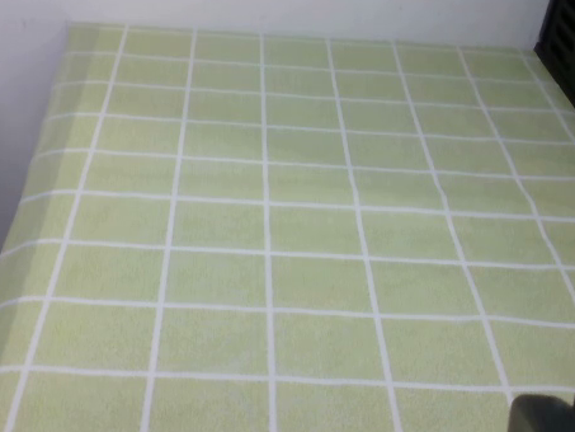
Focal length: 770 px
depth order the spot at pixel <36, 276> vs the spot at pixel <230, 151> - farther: The spot at pixel <230, 151>
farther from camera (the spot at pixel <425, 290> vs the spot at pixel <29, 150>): The spot at pixel <29, 150>
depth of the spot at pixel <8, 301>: 0.348 m
